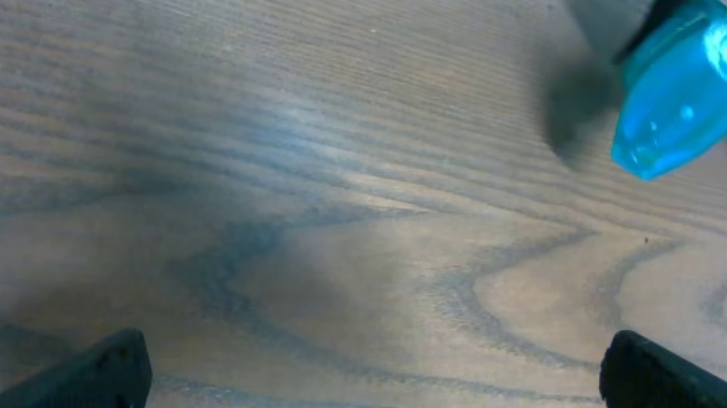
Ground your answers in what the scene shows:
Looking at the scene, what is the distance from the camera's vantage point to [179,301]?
0.168 meters

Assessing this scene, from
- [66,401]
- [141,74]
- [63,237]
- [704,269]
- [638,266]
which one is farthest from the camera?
[704,269]

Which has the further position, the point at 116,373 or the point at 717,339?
the point at 717,339

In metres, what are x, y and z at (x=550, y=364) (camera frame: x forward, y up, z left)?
(0.229, -0.077, -0.090)

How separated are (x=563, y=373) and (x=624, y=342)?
0.531 ft

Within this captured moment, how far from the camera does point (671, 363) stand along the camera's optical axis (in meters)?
0.076

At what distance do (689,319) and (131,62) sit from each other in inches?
12.95

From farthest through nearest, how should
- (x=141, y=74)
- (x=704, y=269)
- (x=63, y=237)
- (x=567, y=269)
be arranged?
(x=704, y=269) → (x=567, y=269) → (x=141, y=74) → (x=63, y=237)

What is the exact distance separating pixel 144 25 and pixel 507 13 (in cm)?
21.8

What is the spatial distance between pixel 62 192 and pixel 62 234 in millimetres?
14

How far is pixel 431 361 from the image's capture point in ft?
0.665

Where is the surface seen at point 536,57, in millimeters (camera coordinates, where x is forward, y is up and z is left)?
(301, 94, -111)

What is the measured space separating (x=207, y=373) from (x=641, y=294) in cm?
23.9

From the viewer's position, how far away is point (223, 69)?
0.666 ft

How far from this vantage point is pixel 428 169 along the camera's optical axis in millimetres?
234

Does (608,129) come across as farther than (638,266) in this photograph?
Yes

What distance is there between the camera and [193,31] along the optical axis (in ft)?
0.663

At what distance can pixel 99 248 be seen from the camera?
0.533ft

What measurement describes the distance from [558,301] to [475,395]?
7.2 centimetres

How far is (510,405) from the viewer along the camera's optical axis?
0.697ft

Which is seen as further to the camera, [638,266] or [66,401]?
[638,266]

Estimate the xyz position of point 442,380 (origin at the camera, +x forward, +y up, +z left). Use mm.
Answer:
(202, -74, -33)

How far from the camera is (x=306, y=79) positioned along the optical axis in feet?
0.719
